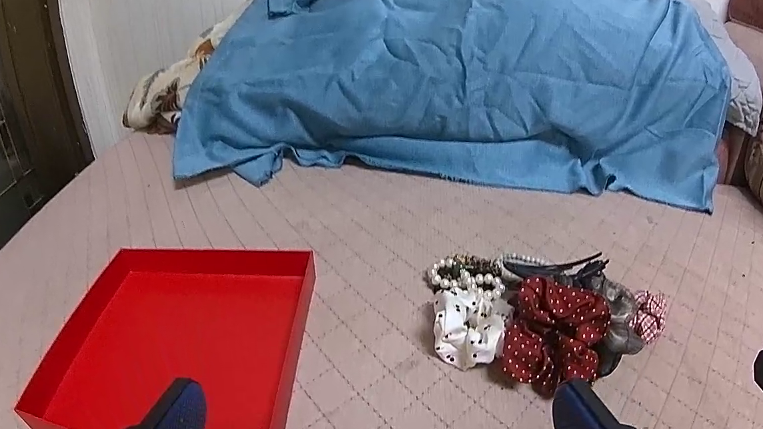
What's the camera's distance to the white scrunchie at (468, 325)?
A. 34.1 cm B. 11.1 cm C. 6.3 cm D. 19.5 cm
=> A.
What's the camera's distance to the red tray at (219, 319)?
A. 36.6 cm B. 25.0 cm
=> A.
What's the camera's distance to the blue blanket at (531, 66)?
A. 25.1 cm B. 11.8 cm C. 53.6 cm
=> C.
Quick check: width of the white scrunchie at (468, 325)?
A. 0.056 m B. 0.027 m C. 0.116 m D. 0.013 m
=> A.
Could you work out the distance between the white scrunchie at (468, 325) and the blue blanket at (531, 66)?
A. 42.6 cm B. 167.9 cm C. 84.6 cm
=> A.
